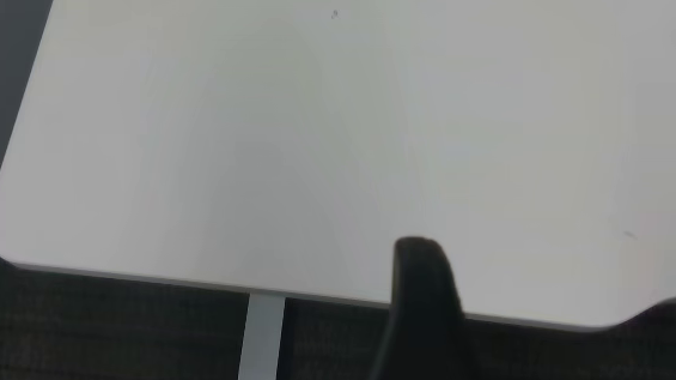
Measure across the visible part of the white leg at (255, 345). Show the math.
Physical size ≈ 6.5 cm
Opposite edges: (243, 344), (279, 348)
Apparent size = √((279 − 243)² + (348 − 344)²) = 36 px
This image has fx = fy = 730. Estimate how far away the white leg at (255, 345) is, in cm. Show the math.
Depth = focal length × physical size ÷ apparent size = 730 × 6.5 ÷ 36 = 131.8 cm
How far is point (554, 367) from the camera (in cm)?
123.9
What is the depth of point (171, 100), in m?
0.552
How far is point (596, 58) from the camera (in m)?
0.550
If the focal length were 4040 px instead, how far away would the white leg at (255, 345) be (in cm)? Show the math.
Depth = focal length × physical size ÷ apparent size = 4040 × 6.5 ÷ 36 = 729.4 cm
